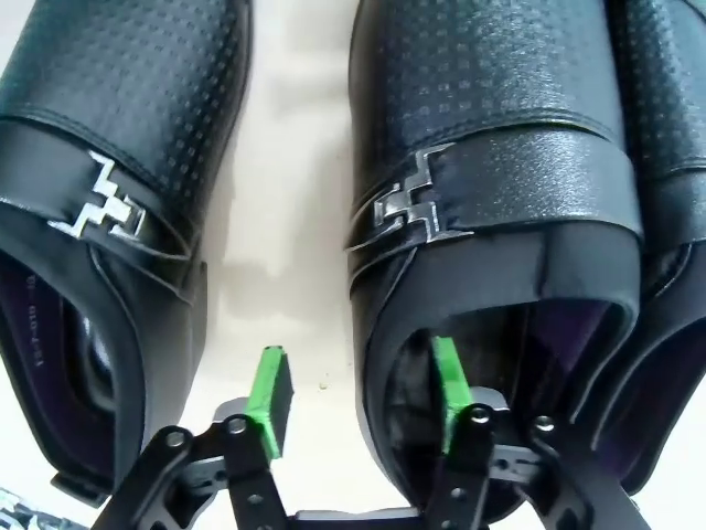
Operator: Could you estimate how far the shoe at pixel (496, 167) is from the camera? Give it in centimetres.
Robot: About 8.7 cm.
Operator: nearer the camera? the surface at (53, 285) or the surface at (171, 178)
Robot: The surface at (53, 285).
Operator: Please determine how far apart the surface at (351, 97) and the shoe at pixel (496, 167) are. Give it in centimetres.
Robot: About 8.1 cm.
Operator: How far off is the surface at (417, 293) from whoever took this picture? Give it in centimetres.
Robot: About 9.5 cm.
Operator: What's the depth to the surface at (218, 128)? Give it in centimetres.
Robot: About 13.3 cm.
Operator: Depth of the surface at (320, 66) from the viewer? Give it in centimetres.
Robot: About 14.5 cm.
Operator: I want to know how far the surface at (351, 97) is from the camera. Give it in centimetres.
Robot: About 14.6 cm.
Operator: At what distance from the camera does the surface at (49, 118) appear? Give it in centimetres.
Robot: About 8.4 cm.
